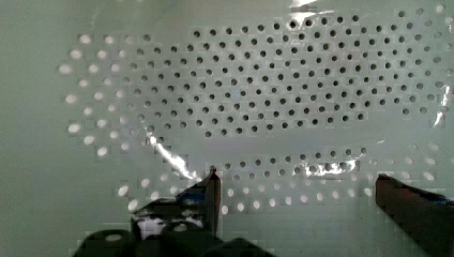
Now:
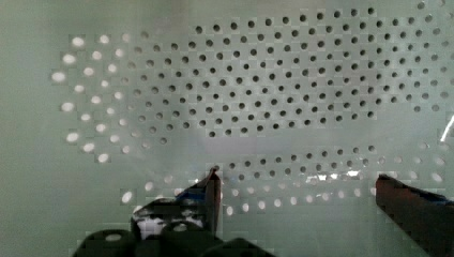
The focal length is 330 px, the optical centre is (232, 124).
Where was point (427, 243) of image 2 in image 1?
on the gripper
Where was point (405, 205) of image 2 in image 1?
on the gripper
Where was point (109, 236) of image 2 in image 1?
on the gripper
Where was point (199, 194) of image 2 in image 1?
on the gripper
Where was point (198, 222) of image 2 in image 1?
on the gripper
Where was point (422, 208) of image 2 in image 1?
on the gripper
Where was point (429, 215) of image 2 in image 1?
on the gripper
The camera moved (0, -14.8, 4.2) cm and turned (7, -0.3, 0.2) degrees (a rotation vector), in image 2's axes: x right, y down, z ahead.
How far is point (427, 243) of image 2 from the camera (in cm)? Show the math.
Same point in image 1: it moves with the camera, so can't triangulate
Depth by eye ~ 12.8 cm
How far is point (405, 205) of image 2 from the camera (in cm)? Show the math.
Same point in image 1: it moves with the camera, so can't triangulate
Depth by eye ~ 14.7 cm
